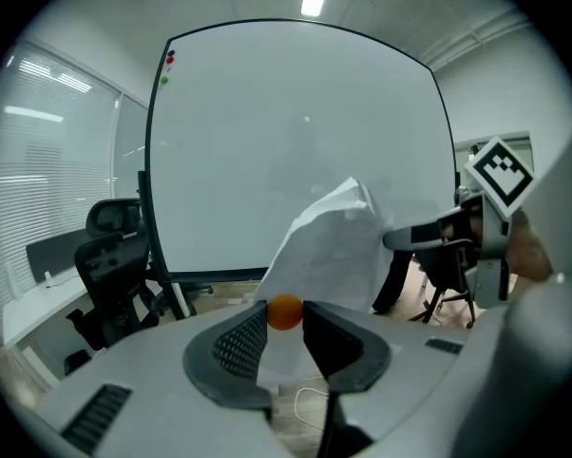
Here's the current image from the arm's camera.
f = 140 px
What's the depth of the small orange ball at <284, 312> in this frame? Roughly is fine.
Approx. 10 cm.
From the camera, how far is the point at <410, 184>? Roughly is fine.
Approx. 38 cm.
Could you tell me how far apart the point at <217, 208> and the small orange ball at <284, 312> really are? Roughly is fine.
Approx. 31 cm.
